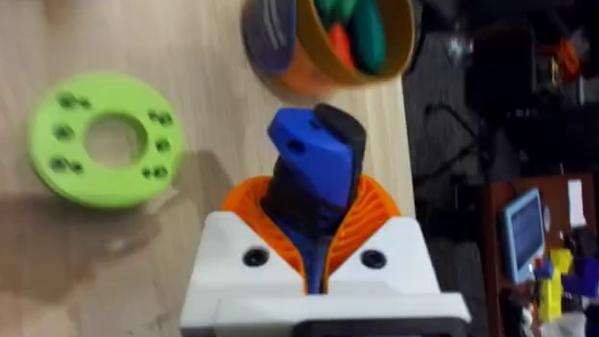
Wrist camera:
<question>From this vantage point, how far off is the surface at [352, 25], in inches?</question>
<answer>Roughly 12.8 in from the viewpoint.</answer>
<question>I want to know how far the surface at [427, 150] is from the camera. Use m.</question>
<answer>It's roughly 2.016 m from the lens.</answer>
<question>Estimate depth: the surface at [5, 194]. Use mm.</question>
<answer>Roughly 202 mm.</answer>
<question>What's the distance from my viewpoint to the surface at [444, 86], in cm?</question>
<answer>I'd say 217.9 cm.</answer>
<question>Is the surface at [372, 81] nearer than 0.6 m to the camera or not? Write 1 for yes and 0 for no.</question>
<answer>1</answer>
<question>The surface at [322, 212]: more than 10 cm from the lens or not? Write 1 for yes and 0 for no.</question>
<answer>1</answer>
